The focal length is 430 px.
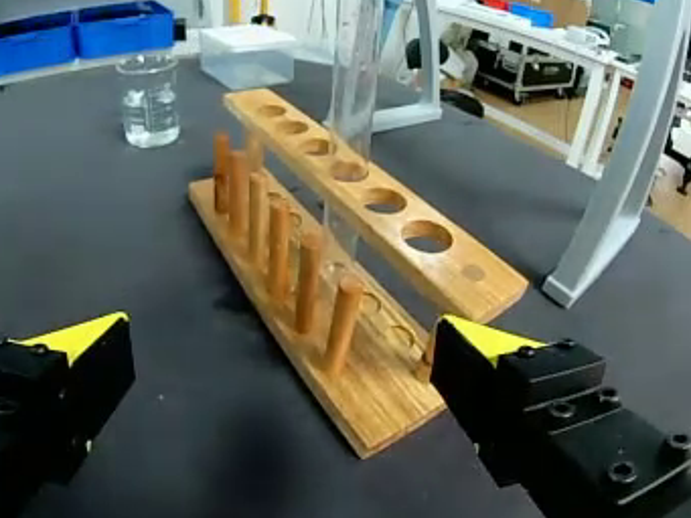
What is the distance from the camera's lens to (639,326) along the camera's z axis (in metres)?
0.257

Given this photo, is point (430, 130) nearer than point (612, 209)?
No

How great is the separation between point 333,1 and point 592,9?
14.173 ft

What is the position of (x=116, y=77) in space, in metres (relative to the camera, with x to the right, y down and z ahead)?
(-0.350, -0.269, 0.543)

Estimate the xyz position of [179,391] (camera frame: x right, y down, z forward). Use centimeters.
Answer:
(-8.1, 7.1, 19.9)

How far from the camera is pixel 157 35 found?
4.684 ft

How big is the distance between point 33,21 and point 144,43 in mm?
746

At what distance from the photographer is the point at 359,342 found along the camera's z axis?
0.222m

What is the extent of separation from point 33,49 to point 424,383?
175.7 cm

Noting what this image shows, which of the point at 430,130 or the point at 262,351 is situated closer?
the point at 262,351

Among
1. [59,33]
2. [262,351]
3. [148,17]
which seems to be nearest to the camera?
[262,351]

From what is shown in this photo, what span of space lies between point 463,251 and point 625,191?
0.145m

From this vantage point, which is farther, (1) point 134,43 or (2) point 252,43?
(1) point 134,43

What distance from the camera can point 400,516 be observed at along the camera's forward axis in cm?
16.4

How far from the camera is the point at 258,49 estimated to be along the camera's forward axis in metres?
0.509

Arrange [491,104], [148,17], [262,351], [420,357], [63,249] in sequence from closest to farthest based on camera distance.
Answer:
[420,357] → [262,351] → [63,249] → [148,17] → [491,104]

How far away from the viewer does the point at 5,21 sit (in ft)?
4.493

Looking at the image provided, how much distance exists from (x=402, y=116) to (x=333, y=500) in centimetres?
41.6

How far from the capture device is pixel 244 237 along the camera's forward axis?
274 mm

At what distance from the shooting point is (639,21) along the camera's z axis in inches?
153.83

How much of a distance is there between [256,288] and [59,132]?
0.347m

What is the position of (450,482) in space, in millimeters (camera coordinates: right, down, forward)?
(52, 107, 178)

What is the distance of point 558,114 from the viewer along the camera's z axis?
300.6 cm
